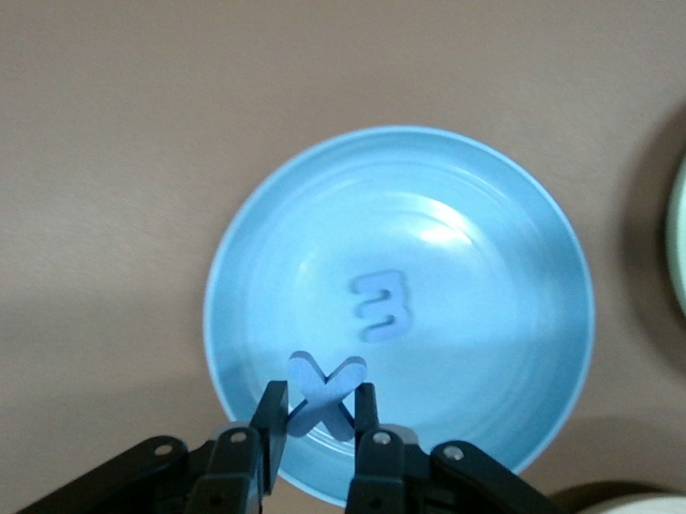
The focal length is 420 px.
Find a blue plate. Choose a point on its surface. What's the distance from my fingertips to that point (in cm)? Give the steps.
Where the fingertips would meet: at (320, 418), depth ≈ 16.4 cm
Blue plate: at (403, 248), depth ≈ 22.9 cm
Ahead = object depth - fingertip depth = 22.9 - 16.4 = 6.5 cm
Right of the fingertips ≈ 4.2 cm
Down from the fingertips ≈ -6.9 cm
Total distance = √(ahead² + right² + down²) = √(6.5² + 4.2² + (-6.9)²) = 10.4 cm
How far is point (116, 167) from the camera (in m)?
0.22
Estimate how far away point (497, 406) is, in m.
0.23
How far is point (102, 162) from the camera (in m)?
0.22
